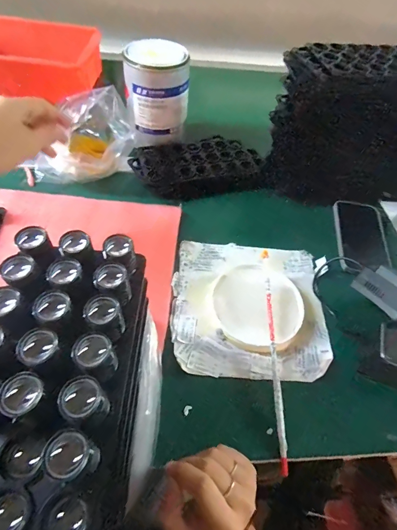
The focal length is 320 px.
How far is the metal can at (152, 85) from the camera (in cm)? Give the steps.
Opposite edges: (154, 38), (154, 144)
True size across the view ≈ 18.0 cm
Size in pixels = 144 - 38 = 106 px
Depth = focal length × true size / size in pixels = 320 × 18.0 / 106 = 54.3 cm
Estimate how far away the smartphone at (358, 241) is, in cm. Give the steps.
Opposite edges: (342, 200), (353, 273)
True size across the view ≈ 11.7 cm
Size in pixels = √((353 - 342)² + (273 - 200)²) = 74 px
Depth = focal length × true size / size in pixels = 320 × 11.7 / 74 = 50.6 cm
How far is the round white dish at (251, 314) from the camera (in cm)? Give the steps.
Opposite edges: (213, 306), (304, 306)
True size across the view ≈ 11.8 cm
Size in pixels = 304 - 213 = 91 px
Depth = focal length × true size / size in pixels = 320 × 11.8 / 91 = 41.5 cm
